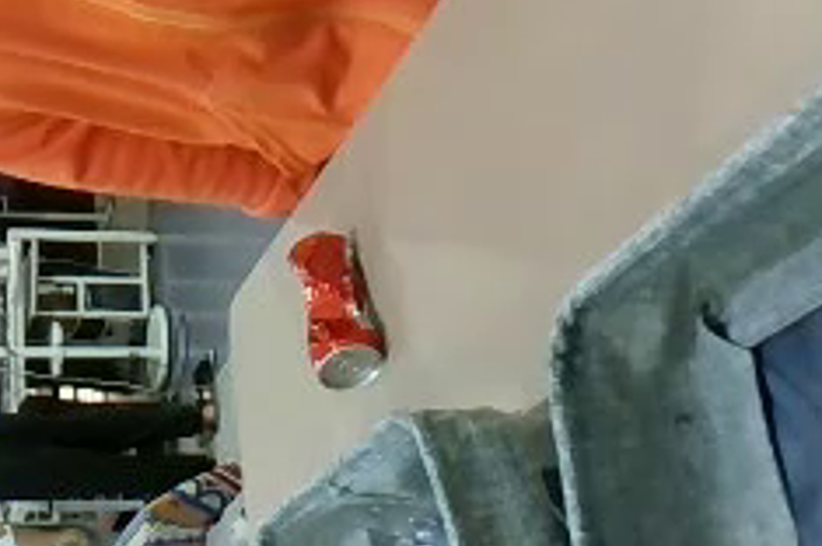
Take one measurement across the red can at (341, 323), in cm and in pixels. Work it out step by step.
Real span ≈ 12.6 cm
Endpoints: (324, 231), (354, 386)
Span in pixels = sqrt((354 - 324)^2 + (386 - 231)^2) = 158 px
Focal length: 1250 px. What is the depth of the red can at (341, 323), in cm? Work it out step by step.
Depth = focal length * real span / span in pixels = 1250 * 12.6 / 158 = 99.7 cm
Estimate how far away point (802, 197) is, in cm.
44.3
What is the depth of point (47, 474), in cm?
425.5
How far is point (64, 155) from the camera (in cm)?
119.5
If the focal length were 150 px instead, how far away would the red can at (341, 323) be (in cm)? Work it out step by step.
Depth = focal length * real span / span in pixels = 150 * 12.6 / 158 = 12.0 cm
